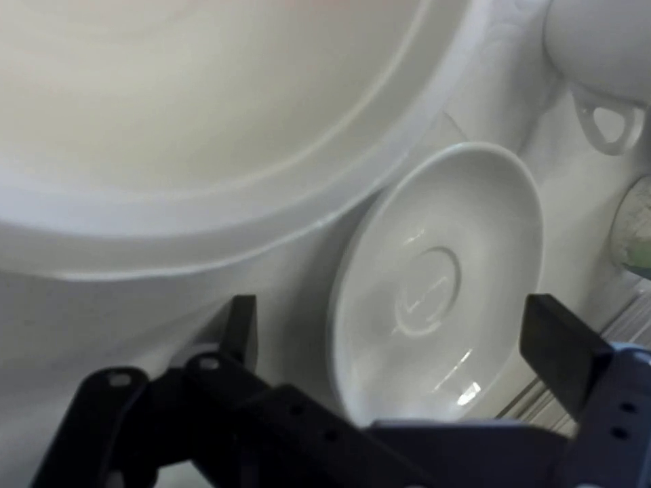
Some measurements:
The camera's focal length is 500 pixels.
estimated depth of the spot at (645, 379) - 4.3 inches
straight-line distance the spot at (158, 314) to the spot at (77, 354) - 0.9 inches
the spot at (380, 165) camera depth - 4.3 inches
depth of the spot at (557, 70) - 9.1 inches
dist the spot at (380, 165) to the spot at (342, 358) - 3.2 inches
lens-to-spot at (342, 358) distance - 6.6 inches
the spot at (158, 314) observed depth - 5.5 inches
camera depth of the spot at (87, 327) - 5.1 inches
